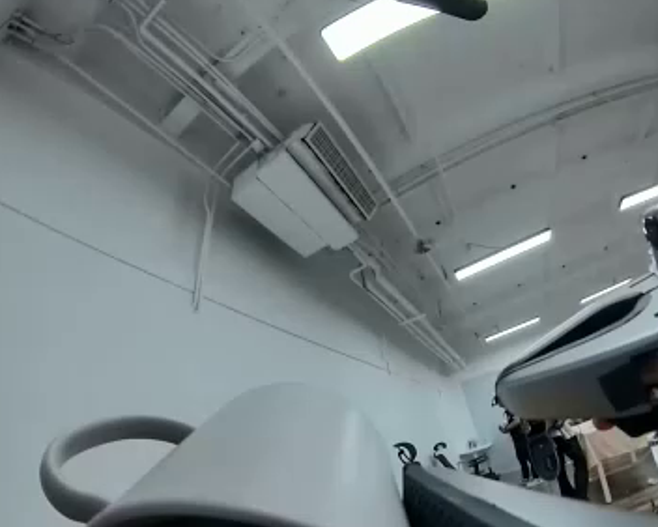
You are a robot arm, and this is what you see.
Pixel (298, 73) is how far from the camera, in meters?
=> about 2.100 m
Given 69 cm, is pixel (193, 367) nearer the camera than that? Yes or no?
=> no
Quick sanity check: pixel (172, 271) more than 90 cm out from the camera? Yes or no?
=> yes
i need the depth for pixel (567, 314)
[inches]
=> about 185.2 in
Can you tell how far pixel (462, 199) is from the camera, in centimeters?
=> about 335.4 cm
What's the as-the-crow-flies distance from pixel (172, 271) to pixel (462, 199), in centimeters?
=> about 321.0 cm
